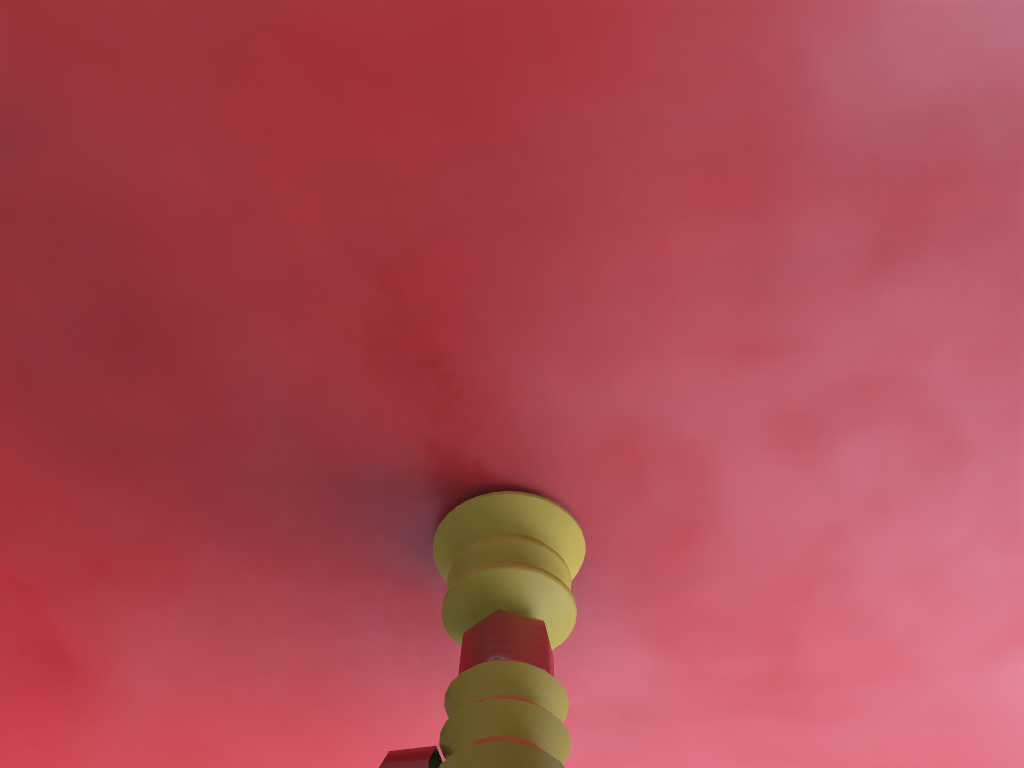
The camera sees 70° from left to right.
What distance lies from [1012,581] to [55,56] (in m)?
0.16

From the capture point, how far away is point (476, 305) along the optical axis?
0.10m

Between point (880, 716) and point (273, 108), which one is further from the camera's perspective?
point (880, 716)

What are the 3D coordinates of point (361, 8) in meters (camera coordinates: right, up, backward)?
(-0.018, 0.046, -0.089)

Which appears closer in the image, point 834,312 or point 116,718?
point 834,312

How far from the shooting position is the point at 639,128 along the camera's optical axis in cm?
9.2

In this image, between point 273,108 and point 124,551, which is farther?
point 124,551

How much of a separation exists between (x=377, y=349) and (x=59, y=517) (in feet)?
0.21

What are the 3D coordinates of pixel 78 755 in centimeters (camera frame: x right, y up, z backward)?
(-8.6, -7.4, -14.5)

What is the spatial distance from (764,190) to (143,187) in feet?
0.27

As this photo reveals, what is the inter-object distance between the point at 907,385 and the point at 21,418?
0.13 meters

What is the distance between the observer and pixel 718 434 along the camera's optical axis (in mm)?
109

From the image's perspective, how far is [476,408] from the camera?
109 millimetres

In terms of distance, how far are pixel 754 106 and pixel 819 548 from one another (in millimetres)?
68

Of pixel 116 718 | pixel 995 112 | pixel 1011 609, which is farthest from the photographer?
pixel 116 718

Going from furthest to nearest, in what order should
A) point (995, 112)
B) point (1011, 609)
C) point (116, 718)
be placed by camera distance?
point (116, 718) → point (1011, 609) → point (995, 112)

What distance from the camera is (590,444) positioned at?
0.11 m

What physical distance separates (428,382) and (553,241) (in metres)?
0.03

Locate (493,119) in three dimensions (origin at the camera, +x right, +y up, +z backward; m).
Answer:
(-0.002, 0.034, -0.093)

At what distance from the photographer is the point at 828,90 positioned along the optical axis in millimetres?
90

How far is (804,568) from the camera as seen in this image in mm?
117

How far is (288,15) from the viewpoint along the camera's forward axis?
0.294 ft

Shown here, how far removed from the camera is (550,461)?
0.368 feet
